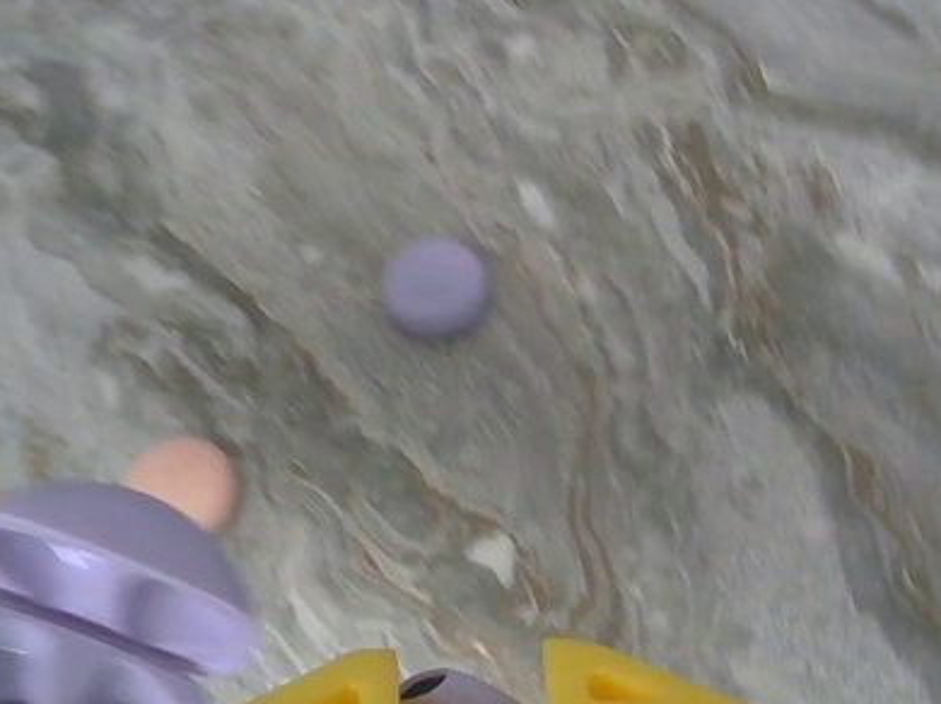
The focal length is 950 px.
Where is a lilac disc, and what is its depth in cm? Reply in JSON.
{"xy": [440, 278], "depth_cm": 43.2}
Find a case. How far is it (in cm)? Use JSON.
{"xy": [85, 628], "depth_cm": 13.7}
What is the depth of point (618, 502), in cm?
38.8
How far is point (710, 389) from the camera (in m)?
0.41
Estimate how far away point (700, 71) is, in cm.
50.3
